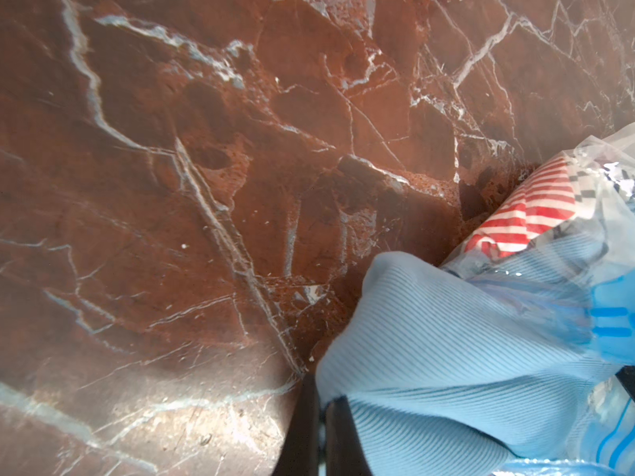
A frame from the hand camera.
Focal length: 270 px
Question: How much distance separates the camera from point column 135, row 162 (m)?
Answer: About 0.110m

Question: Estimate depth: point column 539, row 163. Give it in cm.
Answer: About 21.2cm

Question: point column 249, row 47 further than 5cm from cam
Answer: Yep

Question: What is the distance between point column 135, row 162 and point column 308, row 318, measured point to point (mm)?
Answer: About 103mm

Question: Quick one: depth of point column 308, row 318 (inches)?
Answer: About 5.6in

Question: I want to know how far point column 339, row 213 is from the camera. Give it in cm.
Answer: About 14.6cm

